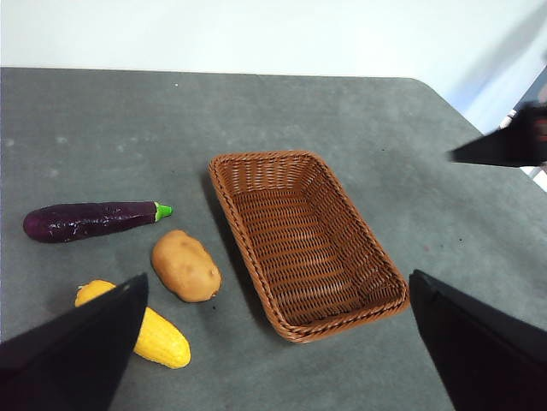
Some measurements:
(1) Need the left-right offset of the potato wrt the fingertips.
Solution: The lateral shift required before the jaws line up with the potato is 10.6 centimetres left.
(2) how far the wicker basket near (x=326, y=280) from gripper fingers
Solution: The distance separating the wicker basket from the fingertips is 41.8 centimetres.
(3) How far is the eggplant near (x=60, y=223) from where the fingertips are?
Solution: Distance from the fingertips to the eggplant: 40.6 centimetres.
(4) Question for the scene: gripper goes 10 centimetres ahead in its facing direction — is the potato still beyond it? Return a boolean.
Solution: true
